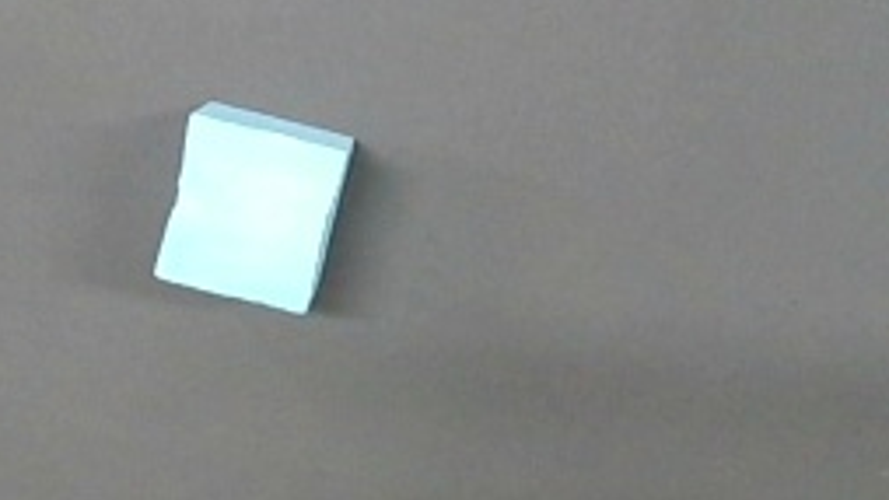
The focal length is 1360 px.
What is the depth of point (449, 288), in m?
0.551
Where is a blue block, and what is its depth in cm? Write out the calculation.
Pixel: (264, 180)
Edges: (232, 294), (275, 121)
Size in the image = √((275 − 232)² + (294 − 121)²) = 178 px
Actual size ≈ 6.3 cm
Depth = focal length × actual size ÷ size in the image = 1360 × 6.3 ÷ 178 = 48.1 cm
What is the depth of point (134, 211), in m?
0.548
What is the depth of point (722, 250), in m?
0.543
